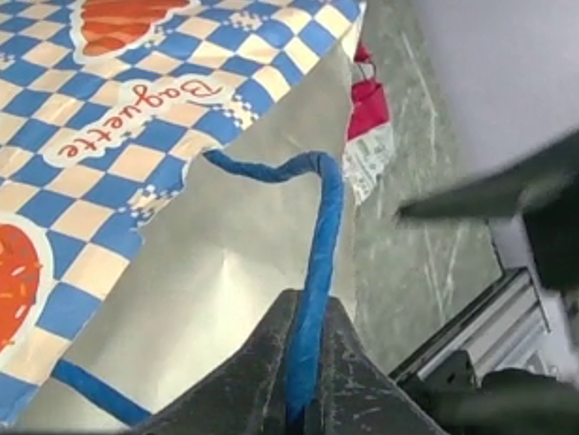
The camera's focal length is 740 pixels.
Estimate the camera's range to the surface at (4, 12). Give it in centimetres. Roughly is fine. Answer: Measured from the camera, the surface at (4, 12) is 28 centimetres away.
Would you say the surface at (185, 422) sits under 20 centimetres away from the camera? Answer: Yep.
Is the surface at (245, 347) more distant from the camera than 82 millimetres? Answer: Yep.
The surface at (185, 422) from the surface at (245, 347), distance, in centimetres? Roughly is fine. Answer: The distance separating the surface at (185, 422) and the surface at (245, 347) is roughly 3 centimetres.
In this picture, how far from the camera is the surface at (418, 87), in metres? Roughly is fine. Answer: In this image, the depth of the surface at (418, 87) is roughly 0.83 metres.
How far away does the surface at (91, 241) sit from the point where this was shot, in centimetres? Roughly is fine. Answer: From where the picture was taken, the surface at (91, 241) is about 18 centimetres away.
